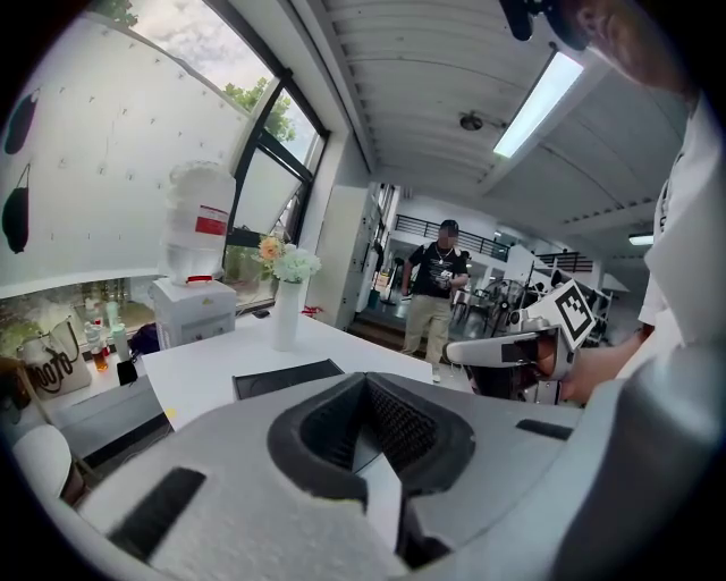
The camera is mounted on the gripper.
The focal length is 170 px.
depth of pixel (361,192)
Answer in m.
1.71
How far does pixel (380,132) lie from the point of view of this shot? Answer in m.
1.90
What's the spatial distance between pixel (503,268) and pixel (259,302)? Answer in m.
5.29
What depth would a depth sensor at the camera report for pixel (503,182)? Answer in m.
2.03
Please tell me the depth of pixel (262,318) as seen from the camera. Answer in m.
1.46
